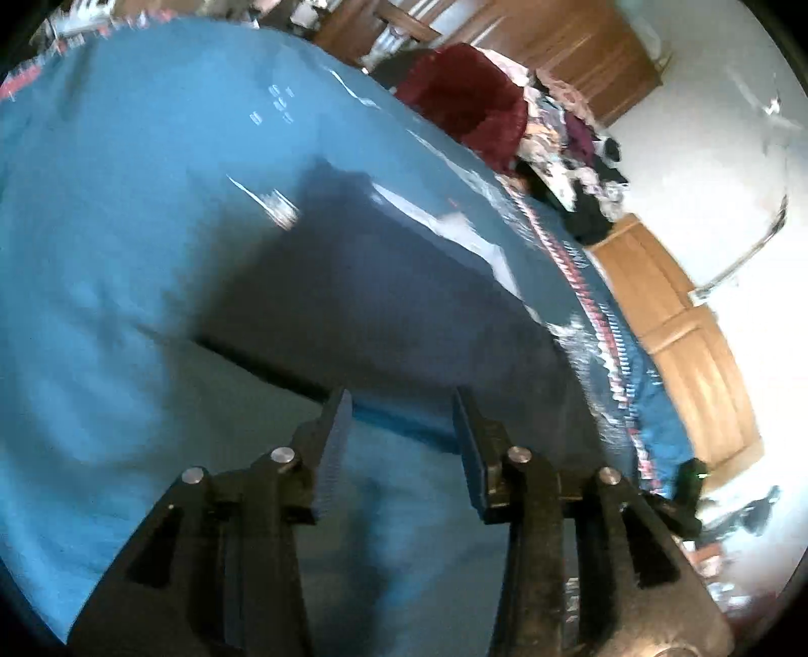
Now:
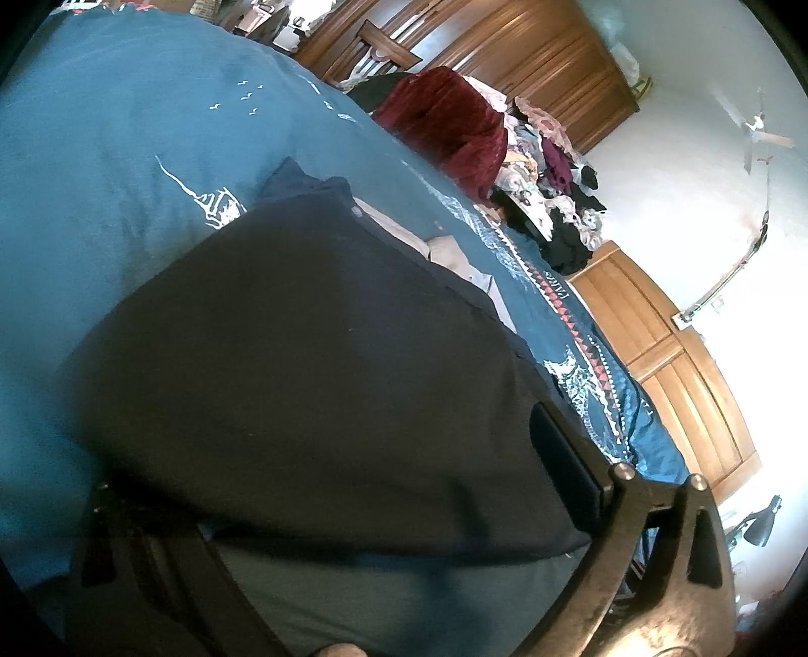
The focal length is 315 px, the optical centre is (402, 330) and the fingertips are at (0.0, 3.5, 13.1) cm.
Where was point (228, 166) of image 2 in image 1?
[272, 168]
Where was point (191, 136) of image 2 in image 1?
[235, 143]
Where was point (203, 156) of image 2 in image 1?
[252, 165]
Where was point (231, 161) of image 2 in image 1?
[274, 163]
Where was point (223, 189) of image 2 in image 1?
[274, 190]
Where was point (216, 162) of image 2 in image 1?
[265, 169]
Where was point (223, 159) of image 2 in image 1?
[267, 162]
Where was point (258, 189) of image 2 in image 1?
[301, 189]
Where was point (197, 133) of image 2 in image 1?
[239, 140]
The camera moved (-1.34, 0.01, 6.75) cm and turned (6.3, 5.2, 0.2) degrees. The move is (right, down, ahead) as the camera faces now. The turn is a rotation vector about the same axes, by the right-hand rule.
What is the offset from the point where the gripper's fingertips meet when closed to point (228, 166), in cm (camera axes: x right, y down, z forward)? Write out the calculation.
Match in image 1: (272, 168)
Lens distortion: too large to triangulate
Depth ~ 18.4 cm
Right of the camera ~ -13.0 cm
Down from the camera ~ -12.2 cm
Offset = (right, down, depth) - fingertips = (-13.0, -12.2, 18.4) - (0.0, 3.5, 13.1) = (-13.0, -15.7, 5.3) cm
If I closed now, would that point be between the fingertips? no
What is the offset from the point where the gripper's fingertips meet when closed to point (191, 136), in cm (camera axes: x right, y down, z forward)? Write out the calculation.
Match in image 1: (235, 143)
Lens distortion: too large to triangulate
Depth ~ 16.5 cm
Right of the camera ~ -16.2 cm
Down from the camera ~ -14.9 cm
Offset = (right, down, depth) - fingertips = (-16.2, -14.9, 16.5) - (0.0, 3.5, 13.1) = (-16.2, -18.4, 3.4) cm
If I closed now, would that point be between the fingertips? no
